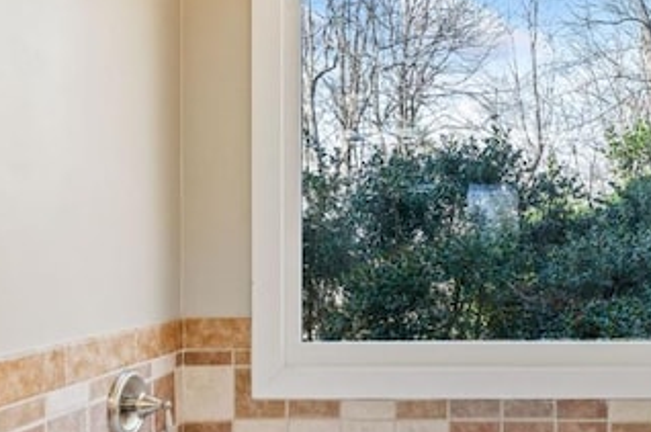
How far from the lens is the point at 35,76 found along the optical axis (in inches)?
64.0

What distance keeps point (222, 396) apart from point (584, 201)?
4.02 ft

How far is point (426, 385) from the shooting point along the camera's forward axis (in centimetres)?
220

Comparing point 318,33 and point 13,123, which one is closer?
point 13,123

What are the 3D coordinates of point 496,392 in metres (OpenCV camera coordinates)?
(0.50, 0.51, 2.16)

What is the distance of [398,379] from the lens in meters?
2.22

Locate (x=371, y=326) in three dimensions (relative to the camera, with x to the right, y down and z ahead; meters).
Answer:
(0.14, 0.34, 2.31)

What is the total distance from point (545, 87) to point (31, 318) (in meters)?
1.52

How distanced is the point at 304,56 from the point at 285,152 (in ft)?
0.99

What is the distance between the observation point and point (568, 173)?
87.9 inches

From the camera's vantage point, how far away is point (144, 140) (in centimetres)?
211

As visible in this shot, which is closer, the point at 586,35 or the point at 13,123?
the point at 13,123

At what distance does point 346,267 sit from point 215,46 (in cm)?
75

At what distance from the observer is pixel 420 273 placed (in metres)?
2.29

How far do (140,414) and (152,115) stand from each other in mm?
787

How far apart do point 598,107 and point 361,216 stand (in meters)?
0.79

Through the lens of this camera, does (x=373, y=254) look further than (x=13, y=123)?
Yes

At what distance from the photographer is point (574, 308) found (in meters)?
2.21

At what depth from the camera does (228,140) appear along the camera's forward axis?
91.9 inches

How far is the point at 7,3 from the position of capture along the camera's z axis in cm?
154

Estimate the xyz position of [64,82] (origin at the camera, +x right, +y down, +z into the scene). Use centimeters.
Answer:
(-54, -28, 174)
